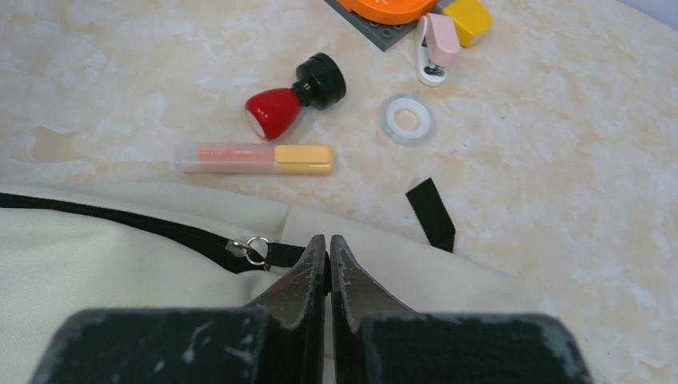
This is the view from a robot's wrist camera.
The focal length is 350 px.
Q: The pink stapler at (436, 48): less than 220 mm from camera?
A: No
Q: is the yellow cap at (305, 159) further away than 110 mm from cam
A: Yes
Q: What distance separates the spot at pixel (320, 44) from the camera?
A: 322 mm
Q: what is distance of the spot at pixel (329, 180) to the camera
A: 278 mm
